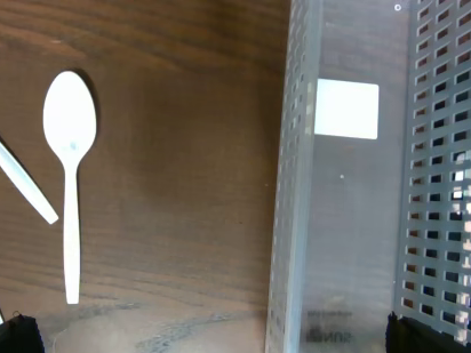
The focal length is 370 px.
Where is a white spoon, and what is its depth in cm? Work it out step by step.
Pixel: (71, 127)
Edges: (69, 72), (69, 303)
Span in pixels = 303 - 72 = 231 px
Actual span: about 17.3 cm
Distance from the camera = focal length * actual span / span in pixels = 370 * 17.3 / 231 = 27.7 cm
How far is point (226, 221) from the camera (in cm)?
29.1
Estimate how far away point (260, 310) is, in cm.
29.2
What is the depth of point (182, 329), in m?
0.285
